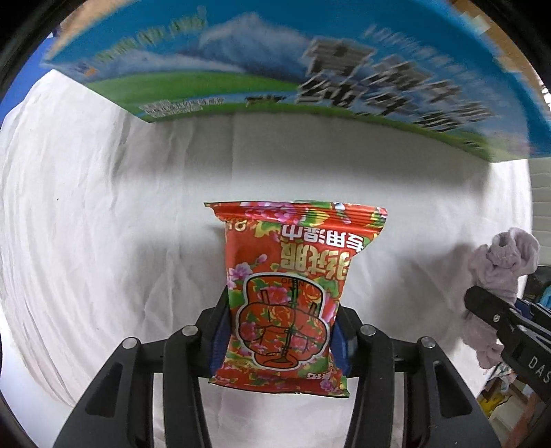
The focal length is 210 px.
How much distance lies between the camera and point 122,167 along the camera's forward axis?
123 millimetres

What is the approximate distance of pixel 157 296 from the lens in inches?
5.15

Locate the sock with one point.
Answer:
(498, 265)

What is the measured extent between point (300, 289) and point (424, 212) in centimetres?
12.0

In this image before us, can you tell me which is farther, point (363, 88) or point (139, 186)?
point (139, 186)

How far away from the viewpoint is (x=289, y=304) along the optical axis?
85 millimetres

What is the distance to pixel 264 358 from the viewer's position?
0.087m

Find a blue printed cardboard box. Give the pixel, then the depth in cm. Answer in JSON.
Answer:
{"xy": [276, 69], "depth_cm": 7.5}

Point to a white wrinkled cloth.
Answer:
(86,224)

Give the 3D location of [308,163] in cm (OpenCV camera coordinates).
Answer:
(1.9, -4.5, 12.8)

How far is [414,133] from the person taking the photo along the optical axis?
129 mm

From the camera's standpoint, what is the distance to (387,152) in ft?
0.423

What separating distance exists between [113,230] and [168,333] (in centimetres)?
9.0

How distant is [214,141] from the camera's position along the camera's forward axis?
12.5 cm

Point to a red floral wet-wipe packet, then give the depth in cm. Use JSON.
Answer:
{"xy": [292, 288], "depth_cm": 8.5}

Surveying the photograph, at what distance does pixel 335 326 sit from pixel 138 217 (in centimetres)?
14.1

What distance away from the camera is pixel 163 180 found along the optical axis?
0.411ft

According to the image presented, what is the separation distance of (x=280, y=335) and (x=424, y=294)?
130mm

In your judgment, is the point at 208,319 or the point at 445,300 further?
the point at 445,300

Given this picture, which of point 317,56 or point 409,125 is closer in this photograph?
point 317,56

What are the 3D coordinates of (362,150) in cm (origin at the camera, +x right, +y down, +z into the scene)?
(5.7, -5.8, 12.8)
